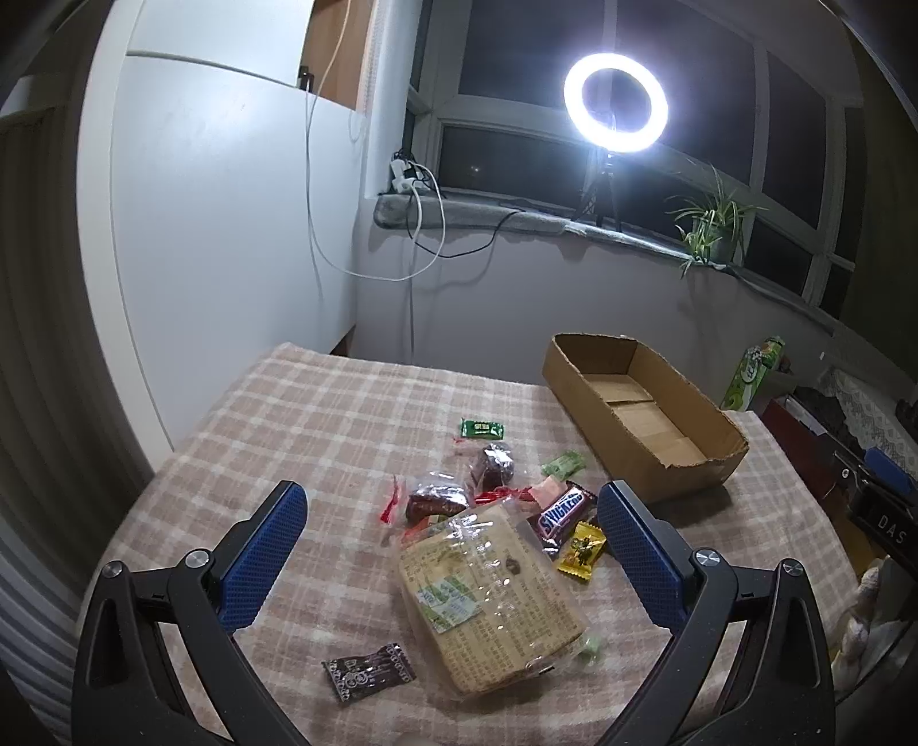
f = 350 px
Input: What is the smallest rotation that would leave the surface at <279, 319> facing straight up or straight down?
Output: 89 degrees.
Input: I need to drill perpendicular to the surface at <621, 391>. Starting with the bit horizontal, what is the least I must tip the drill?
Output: 88 degrees.
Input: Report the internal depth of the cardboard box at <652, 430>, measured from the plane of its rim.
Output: 0.059m.
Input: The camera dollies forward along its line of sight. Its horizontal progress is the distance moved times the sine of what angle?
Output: 60 degrees.
